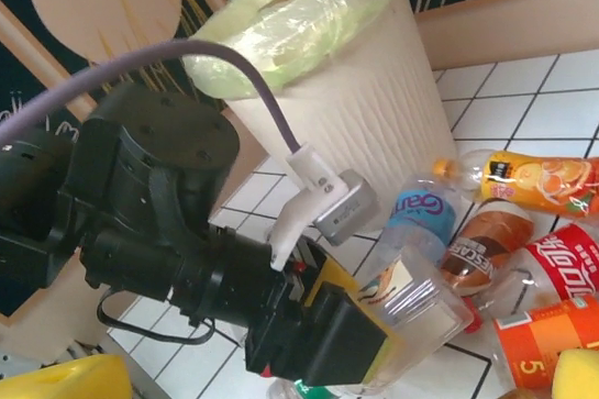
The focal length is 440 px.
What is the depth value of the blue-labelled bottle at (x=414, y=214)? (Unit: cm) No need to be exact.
The scene depth at the blue-labelled bottle at (x=414, y=214) is 46 cm.
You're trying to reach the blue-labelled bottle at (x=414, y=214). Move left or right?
With respect to the fingers, the blue-labelled bottle at (x=414, y=214) is located on the right.
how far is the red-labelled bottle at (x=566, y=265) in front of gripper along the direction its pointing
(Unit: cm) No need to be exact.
The forward distance from the fingertips along the gripper's pointing direction to the red-labelled bottle at (x=566, y=265) is 22 cm.
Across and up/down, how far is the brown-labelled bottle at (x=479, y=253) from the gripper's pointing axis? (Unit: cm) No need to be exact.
In the gripper's frame, pointing the fingers straight at the brown-labelled bottle at (x=479, y=253) calls for a shift of 14 cm right and 14 cm down.
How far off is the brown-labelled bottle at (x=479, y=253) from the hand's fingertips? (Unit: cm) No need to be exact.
Distance from the claw tips to the brown-labelled bottle at (x=479, y=253) is estimated at 34 cm.
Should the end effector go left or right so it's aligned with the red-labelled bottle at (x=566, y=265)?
For alignment with the red-labelled bottle at (x=566, y=265), the direction of travel is right.
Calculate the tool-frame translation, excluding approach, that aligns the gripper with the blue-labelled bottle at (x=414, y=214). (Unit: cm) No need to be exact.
Aligning the claw with the blue-labelled bottle at (x=414, y=214) in the gripper's frame takes 9 cm right and 13 cm down.
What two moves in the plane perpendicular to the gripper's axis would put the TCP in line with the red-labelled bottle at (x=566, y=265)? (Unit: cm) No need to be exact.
The sideways and vertical offset from the gripper's axis to the red-labelled bottle at (x=566, y=265) is 19 cm right and 12 cm down.
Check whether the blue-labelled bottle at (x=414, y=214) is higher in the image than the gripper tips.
Yes.
